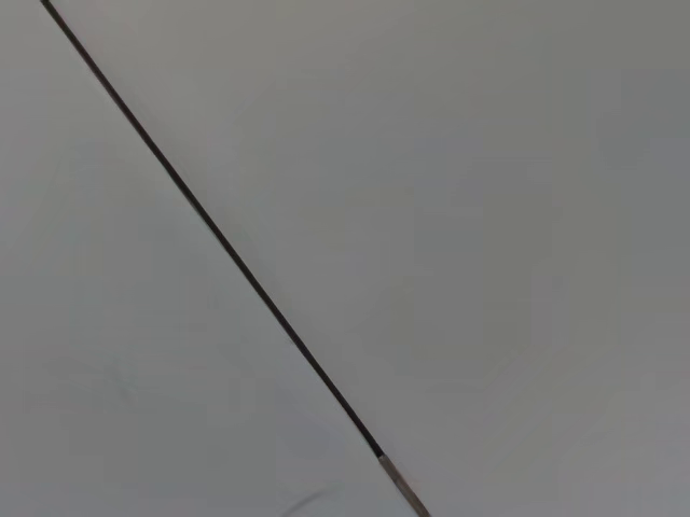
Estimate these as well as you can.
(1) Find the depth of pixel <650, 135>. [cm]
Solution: 31.6
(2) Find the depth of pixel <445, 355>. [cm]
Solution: 30.8
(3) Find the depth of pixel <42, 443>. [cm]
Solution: 30.7
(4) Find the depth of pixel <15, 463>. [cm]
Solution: 30.6
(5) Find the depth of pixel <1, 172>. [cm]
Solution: 31.9
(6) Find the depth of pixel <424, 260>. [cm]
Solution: 31.3
